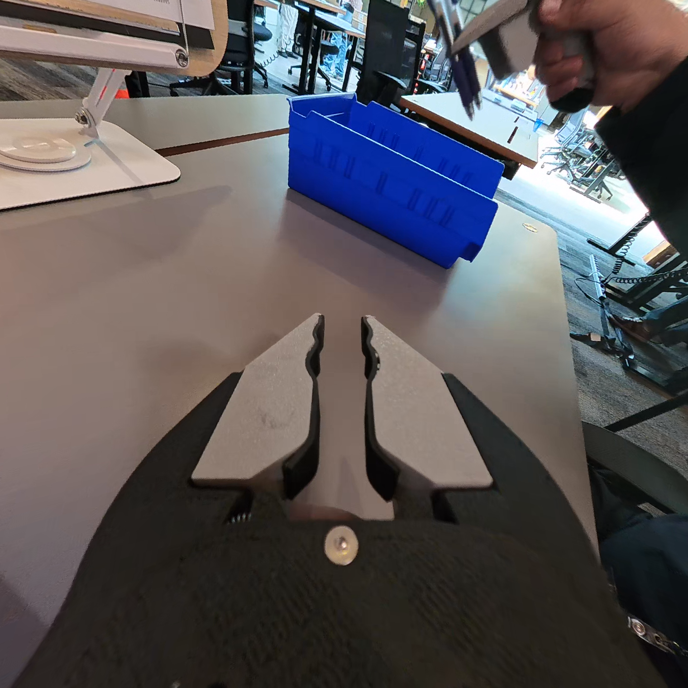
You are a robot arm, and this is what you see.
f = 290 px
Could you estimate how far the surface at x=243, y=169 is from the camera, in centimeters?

41.9 centimetres

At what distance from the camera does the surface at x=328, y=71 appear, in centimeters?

445.5 centimetres

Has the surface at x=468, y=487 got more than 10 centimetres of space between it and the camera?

No

